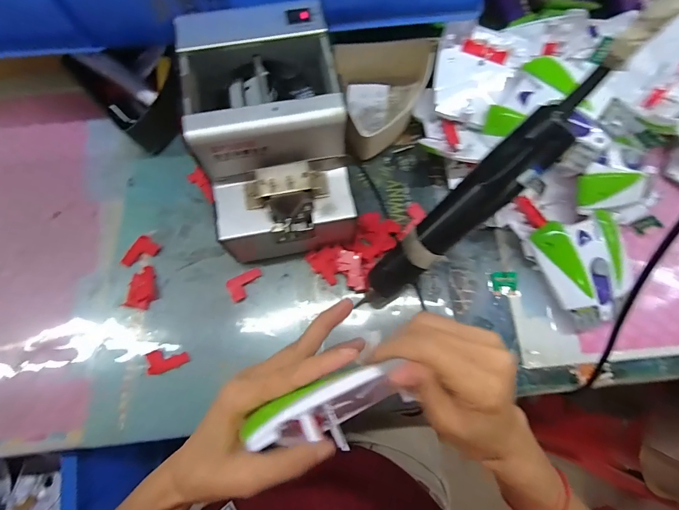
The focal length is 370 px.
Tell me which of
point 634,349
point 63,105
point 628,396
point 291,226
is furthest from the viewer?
point 628,396

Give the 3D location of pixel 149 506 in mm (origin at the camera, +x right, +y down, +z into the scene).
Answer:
(-122, 161, 237)

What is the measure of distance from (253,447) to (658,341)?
0.420 meters

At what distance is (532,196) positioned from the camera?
37.2 centimetres

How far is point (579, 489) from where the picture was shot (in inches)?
40.99

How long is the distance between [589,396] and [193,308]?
0.929 m

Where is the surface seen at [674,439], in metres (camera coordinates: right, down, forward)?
(0.547, 0.300, 0.602)

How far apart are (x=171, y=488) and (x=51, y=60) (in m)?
0.494

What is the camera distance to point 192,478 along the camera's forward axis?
215mm

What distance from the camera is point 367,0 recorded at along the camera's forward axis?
0.349m

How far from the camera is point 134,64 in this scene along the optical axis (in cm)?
40.7

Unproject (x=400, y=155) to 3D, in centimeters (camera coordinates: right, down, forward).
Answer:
(6.8, -11.1, 41.2)

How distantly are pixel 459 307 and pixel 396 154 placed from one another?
18.0 centimetres

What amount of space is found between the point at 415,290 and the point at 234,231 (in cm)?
19.5

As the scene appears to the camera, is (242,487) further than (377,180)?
No

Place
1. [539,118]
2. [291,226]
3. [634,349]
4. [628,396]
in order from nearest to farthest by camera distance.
[539,118]
[291,226]
[634,349]
[628,396]

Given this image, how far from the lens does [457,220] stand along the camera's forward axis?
0.295m

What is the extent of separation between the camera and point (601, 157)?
0.358 m

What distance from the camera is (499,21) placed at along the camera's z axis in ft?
1.604

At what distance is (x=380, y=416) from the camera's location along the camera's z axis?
0.550 m

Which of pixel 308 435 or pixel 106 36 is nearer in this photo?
pixel 308 435

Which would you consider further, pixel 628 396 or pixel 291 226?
pixel 628 396

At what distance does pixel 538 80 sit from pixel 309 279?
301 millimetres
